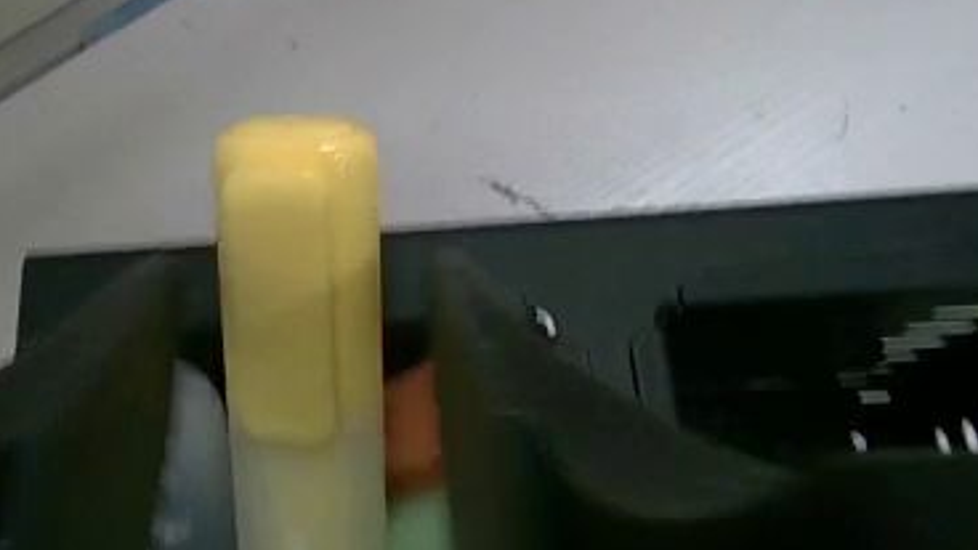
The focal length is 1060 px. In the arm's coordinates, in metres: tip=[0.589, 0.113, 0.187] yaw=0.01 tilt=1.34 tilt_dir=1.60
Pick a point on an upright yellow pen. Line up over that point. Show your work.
Upright yellow pen: at (293, 219)
Spot straight below the gripper: (303, 279)
Error right in the image ≈ 0.001 m
Error up in the image ≈ 0.003 m
Image right, in the arm's axes = (cos(yaw), sin(yaw)) = (cos(0.01), sin(0.01)) = (1.000, 0.010)
Image up, in the arm's axes = (-sin(yaw), cos(yaw)) = (-0.010, 1.000)
Move = error right × image right + error up × image up = 0.001 × (1.000, 0.010) + 0.003 × (-0.010, 1.000) = (0.001, 0.003) m
Target = tip + move = (0.589, 0.113) + (0.001, 0.003) = (0.590, 0.116) m
Length of the move = √(0.001² + 0.003²) = 0.003 m
Already lined up (within 0.02 m)? 0.003 < 0.02, so yes
